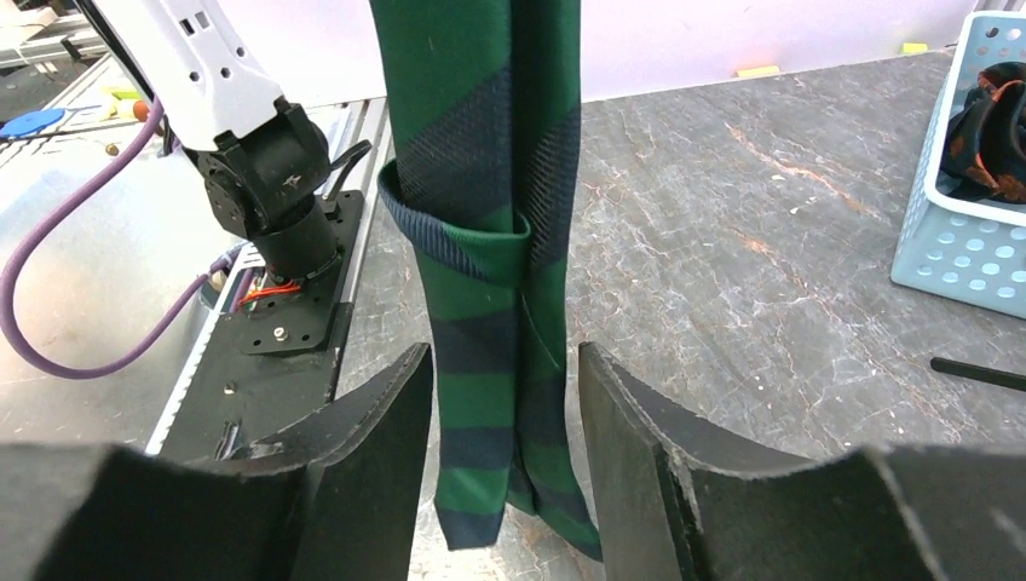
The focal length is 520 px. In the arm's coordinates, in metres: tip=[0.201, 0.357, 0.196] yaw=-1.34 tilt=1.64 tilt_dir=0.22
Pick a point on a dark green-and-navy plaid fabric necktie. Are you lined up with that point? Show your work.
Dark green-and-navy plaid fabric necktie: at (496, 375)
Where the gripper would land, going straight down: (504, 351)
Gap right in the picture ≈ -0.001 m
Gap up in the picture ≈ -0.010 m
Picture right, in the arm's axes = (cos(yaw), sin(yaw)) = (cos(-1.34), sin(-1.34)) = (0.229, -0.973)
Picture up, in the arm's axes = (-sin(yaw), cos(yaw)) = (0.973, 0.229)
Move = gap right * picture right + gap up * picture up = -0.001 * (0.229, -0.973) + (-0.010) * (0.973, 0.229) = (-0.010, -0.001) m
New position = tip + move = (0.201, 0.357) + (-0.010, -0.001) = (0.191, 0.356) m
Length of the move = sqrt((-0.010)^2 + (-0.001)^2) = 0.010 m
Lined up (within 0.02 m)? 0.010 < 0.02, so yes
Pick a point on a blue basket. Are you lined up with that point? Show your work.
Blue basket: at (960, 257)
Where the gripper would land, going straight down: (504, 351)
Gap right in the picture ≈ 0.277 m
Gap up in the picture ≈ 0.154 m
Picture right, in the arm's axes = (cos(yaw), sin(yaw)) = (cos(-1.34), sin(-1.34)) = (0.229, -0.973)
Picture up, in the arm's axes = (-sin(yaw), cos(yaw)) = (0.973, 0.229)
Move = gap right * picture right + gap up * picture up = 0.277 * (0.229, -0.973) + 0.154 * (0.973, 0.229) = (0.213, -0.234) m
New position = tip + move = (0.201, 0.357) + (0.213, -0.234) = (0.414, 0.123) m
Length of the move = sqrt(0.213^2 + (-0.234)^2) = 0.316 m
Lined up (within 0.02 m)? 0.316 >= 0.02, so no
